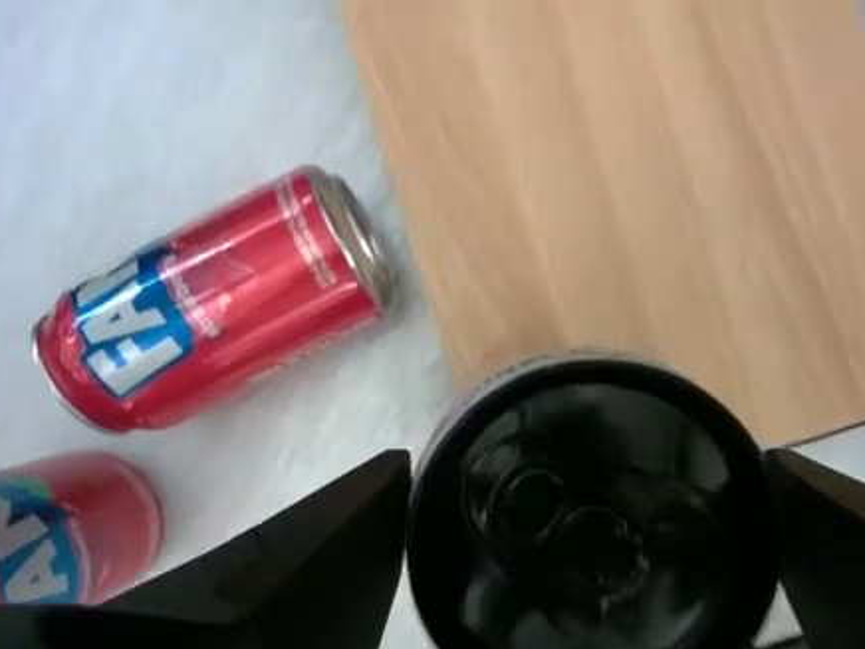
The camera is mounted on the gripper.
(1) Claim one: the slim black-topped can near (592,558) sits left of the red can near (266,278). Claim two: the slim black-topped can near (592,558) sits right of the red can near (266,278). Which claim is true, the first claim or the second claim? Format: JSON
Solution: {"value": "the second claim"}
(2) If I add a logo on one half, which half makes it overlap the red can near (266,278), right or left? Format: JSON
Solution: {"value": "left"}
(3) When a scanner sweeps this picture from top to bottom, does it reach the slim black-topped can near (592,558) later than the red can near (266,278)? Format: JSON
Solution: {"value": "yes"}
